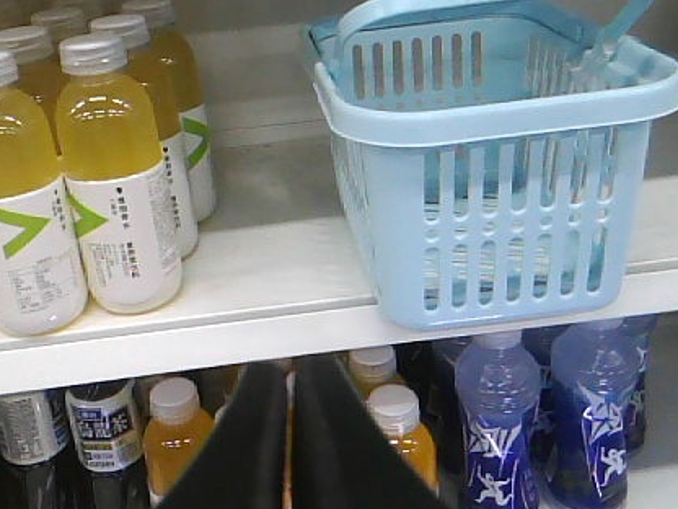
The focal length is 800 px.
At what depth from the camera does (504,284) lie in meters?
0.492

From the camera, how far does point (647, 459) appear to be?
2.699 ft

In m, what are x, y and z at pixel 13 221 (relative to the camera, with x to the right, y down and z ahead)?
(-0.199, -0.020, 0.480)

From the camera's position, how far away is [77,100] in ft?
1.585

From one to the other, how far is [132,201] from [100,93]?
7.0 cm

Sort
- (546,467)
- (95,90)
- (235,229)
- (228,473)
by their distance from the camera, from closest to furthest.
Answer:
1. (228,473)
2. (95,90)
3. (235,229)
4. (546,467)

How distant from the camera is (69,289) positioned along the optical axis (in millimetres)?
520

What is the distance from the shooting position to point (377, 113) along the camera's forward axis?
1.370 ft

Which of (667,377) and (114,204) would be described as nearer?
(114,204)

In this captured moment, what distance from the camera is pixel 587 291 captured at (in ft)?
1.667

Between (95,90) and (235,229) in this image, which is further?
(235,229)

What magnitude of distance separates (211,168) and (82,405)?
226mm

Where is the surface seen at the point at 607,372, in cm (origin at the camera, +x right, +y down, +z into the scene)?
(22.0, 9.7, 68.7)

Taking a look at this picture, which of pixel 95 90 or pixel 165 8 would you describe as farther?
pixel 165 8

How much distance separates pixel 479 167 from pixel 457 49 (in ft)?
0.839

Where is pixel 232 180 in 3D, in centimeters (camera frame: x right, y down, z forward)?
(-10.1, -6.9, 75.0)

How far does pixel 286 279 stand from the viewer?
580mm

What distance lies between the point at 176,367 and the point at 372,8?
0.270 m

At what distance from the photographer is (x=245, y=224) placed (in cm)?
66.7

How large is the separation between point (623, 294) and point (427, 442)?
7.61 inches

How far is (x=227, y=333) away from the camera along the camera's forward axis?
0.536m

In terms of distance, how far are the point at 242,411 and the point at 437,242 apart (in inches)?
14.88

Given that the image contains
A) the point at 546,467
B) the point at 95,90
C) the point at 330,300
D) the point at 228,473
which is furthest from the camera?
the point at 546,467
